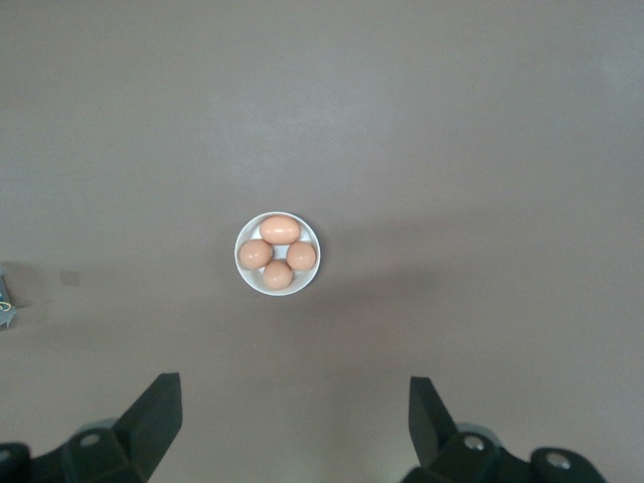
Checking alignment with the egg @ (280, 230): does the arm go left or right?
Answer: From what I can see, left.
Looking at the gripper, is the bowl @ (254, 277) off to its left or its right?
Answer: For the bowl, it's left.
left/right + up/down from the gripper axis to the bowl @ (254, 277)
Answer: The gripper should go 8.6 cm to the left and 3.5 cm down.
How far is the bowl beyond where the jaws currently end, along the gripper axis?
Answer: 39.3 cm ahead.
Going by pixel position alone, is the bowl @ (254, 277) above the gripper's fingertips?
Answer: Yes.
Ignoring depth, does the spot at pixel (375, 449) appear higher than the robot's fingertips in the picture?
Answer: No.
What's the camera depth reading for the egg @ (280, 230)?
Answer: Somewhere near 54.2 cm.
